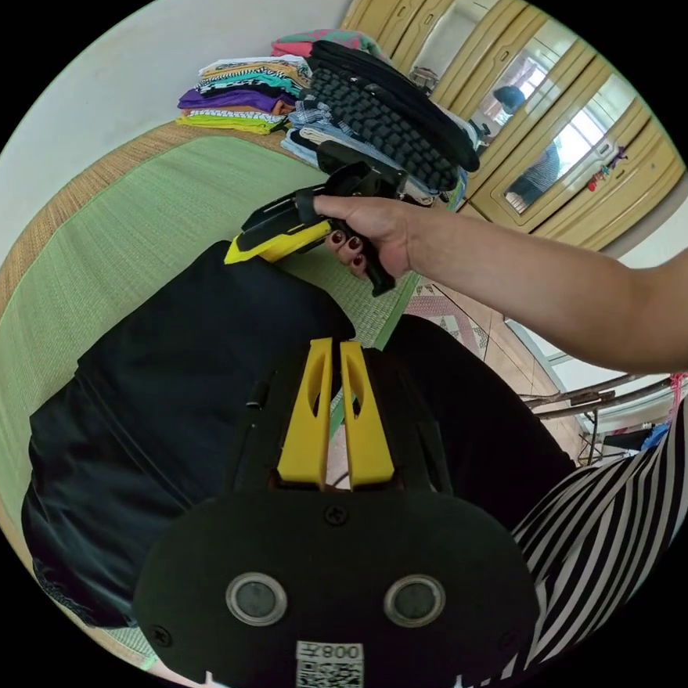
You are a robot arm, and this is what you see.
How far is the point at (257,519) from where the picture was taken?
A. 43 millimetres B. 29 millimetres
A
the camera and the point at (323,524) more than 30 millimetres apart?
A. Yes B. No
A
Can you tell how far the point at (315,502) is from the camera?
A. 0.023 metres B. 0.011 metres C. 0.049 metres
C
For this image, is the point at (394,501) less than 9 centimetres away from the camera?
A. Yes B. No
A
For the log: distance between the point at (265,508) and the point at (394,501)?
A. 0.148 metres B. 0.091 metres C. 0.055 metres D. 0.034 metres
D
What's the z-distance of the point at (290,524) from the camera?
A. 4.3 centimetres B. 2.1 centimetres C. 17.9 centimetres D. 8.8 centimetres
A
